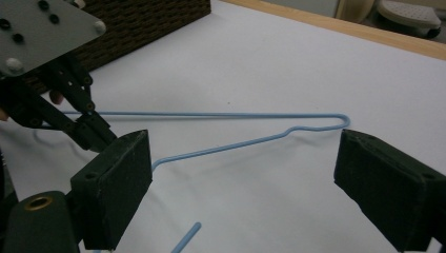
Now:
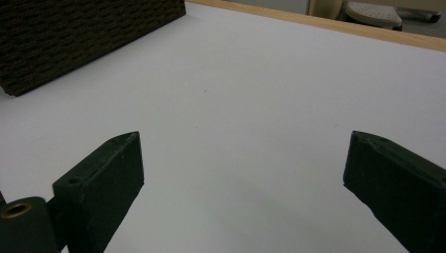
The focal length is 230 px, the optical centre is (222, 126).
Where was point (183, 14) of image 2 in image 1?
[208, 13]
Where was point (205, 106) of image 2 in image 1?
[227, 121]
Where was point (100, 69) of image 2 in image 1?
[121, 69]
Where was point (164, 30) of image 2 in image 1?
[188, 29]
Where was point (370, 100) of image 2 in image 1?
[411, 129]
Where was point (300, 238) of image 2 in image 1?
out of view
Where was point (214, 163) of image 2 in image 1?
[234, 189]
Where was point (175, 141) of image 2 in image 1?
[194, 159]
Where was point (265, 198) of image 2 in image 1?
[289, 237]
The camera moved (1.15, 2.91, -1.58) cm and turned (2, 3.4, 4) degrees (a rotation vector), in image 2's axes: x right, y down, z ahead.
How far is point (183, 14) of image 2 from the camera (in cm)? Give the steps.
Same point in image 1: (208, 13)
Lens distortion: small
With the camera's turn undone = (208, 13) rotated by (-2, -3.4, -4) degrees = (187, 24)
Shift in y = 24 - 14 = 10 px
Pixels from centre = 24 - 126 = -102 px
Depth = (focal length * move down - pixels from centre * move ahead) / shift = (230 * 2.91 - (-102) * (-1.58)) / 10 = (669.3 - 161.16) / 10 = 508.14 / 10 = 50.8 cm
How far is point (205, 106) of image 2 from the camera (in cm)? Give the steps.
Same point in image 1: (227, 121)
Lens distortion: small
With the camera's turn undone = (227, 121) rotated by (-2, -3.4, -4) degrees = (213, 129)
Shift in y = 129 - 106 = 23 px
Pixels from centre = 129 - 126 = 3 px
Depth = (focal length * move down - pixels from centre * move ahead) / shift = (230 * 2.91 - 3 * (-1.58)) / 23 = (669.3 - (-4.74)) / 23 = 674.04 / 23 = 29.3 cm
